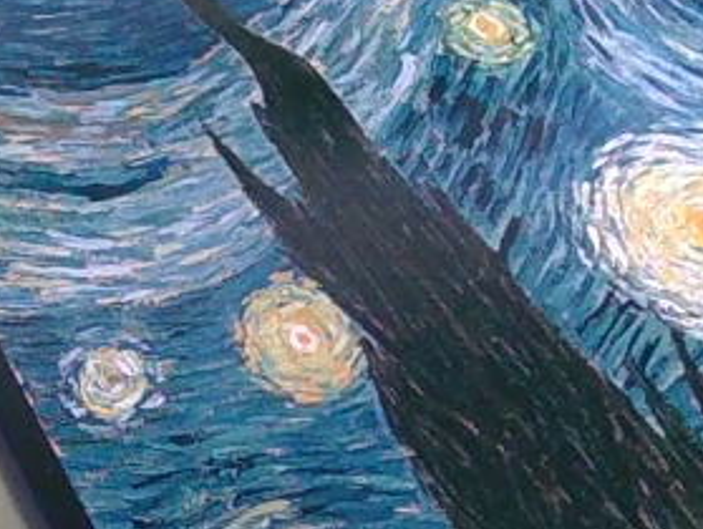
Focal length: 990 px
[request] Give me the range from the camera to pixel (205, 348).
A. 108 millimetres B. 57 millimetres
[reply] A. 108 millimetres
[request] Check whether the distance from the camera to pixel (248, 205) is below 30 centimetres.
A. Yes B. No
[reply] A. Yes
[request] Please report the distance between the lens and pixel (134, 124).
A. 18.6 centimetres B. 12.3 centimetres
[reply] B. 12.3 centimetres
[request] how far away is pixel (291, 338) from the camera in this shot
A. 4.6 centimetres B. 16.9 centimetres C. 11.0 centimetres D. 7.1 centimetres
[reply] C. 11.0 centimetres
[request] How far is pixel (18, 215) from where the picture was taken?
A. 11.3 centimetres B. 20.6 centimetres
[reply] A. 11.3 centimetres
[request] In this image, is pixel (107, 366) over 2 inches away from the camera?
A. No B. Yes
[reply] B. Yes
